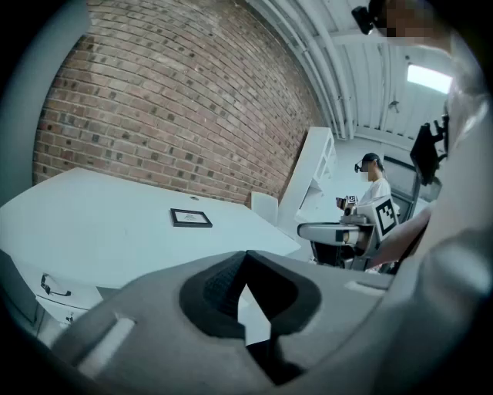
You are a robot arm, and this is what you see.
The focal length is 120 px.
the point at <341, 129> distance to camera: 1.7m
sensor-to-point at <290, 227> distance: 1.2m
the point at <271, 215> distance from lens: 1.2m
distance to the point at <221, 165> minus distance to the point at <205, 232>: 0.4m
